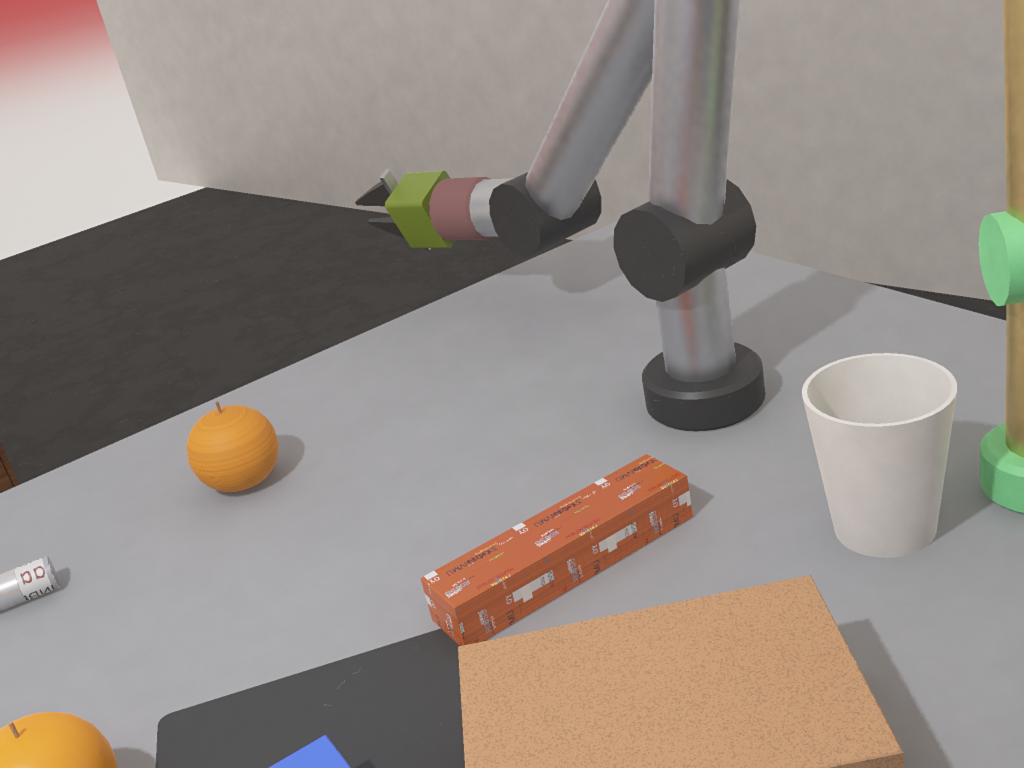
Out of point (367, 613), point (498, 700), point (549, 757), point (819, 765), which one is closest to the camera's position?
point (819, 765)

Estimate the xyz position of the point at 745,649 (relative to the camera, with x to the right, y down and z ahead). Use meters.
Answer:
(0.118, 0.134, 0.584)

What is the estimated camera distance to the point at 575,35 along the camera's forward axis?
323.7 cm

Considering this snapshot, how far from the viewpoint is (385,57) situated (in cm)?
382.6

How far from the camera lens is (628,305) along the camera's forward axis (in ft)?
3.717

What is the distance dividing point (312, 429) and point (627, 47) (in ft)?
1.419

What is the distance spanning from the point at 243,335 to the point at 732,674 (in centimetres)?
302.4

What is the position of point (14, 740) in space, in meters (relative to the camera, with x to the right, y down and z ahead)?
(-0.266, 0.190, 0.617)

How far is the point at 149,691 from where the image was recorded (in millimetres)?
747

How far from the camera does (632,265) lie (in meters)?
0.871

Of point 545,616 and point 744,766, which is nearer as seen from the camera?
point 744,766

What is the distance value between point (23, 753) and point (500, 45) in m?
3.093

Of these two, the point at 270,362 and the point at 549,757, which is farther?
the point at 270,362

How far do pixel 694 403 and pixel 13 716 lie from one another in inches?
20.60

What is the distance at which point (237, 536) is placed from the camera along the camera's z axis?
89.3 centimetres

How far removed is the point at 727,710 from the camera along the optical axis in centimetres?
55.0

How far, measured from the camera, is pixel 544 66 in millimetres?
3369

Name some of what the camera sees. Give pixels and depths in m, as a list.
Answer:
- cup [885, 459]: 0.681 m
